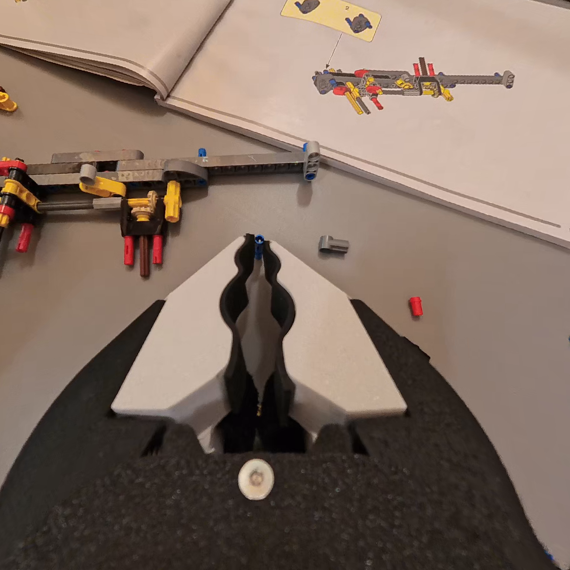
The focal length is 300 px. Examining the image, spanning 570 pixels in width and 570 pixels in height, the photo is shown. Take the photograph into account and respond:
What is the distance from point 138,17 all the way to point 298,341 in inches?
9.84

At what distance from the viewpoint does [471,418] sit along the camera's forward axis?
68 millimetres

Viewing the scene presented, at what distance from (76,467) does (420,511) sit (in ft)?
0.194

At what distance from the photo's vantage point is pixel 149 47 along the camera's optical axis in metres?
0.179

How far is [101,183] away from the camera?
0.156 m

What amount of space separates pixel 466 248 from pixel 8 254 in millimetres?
263

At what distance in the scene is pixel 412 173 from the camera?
0.616 ft

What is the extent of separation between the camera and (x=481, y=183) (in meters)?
0.190

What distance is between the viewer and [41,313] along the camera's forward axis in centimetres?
15.0

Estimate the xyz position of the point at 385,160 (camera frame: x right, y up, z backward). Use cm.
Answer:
(6.1, 7.9, -18.8)

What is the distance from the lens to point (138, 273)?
16.1 cm

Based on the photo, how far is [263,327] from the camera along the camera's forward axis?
160mm

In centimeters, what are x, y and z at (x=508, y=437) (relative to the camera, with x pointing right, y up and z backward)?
(10.7, -7.3, -15.7)

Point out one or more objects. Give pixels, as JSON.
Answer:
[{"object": "small blue pin", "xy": [258, 245]}]

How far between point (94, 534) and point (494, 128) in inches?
10.51
